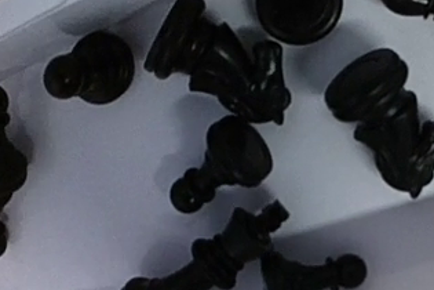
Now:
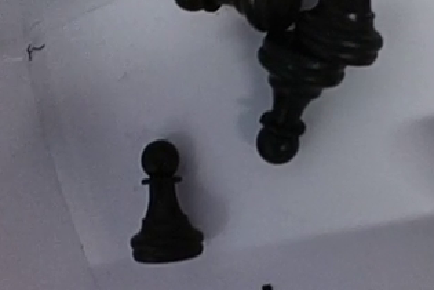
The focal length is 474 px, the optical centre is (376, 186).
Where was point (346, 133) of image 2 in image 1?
[31, 233]
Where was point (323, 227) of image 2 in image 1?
out of view
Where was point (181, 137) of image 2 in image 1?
out of view
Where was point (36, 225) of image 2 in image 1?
out of view
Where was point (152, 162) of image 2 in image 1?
out of view
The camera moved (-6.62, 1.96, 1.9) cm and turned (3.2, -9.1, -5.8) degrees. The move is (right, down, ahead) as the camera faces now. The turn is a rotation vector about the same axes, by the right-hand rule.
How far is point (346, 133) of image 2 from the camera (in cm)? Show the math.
In image 1: (31, 233)
Lens distortion: too large to triangulate
Estimated depth ≈ 9.1 cm
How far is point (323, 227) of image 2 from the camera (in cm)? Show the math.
In image 1: out of view, so can't triangulate
Estimated depth ≈ 9.7 cm
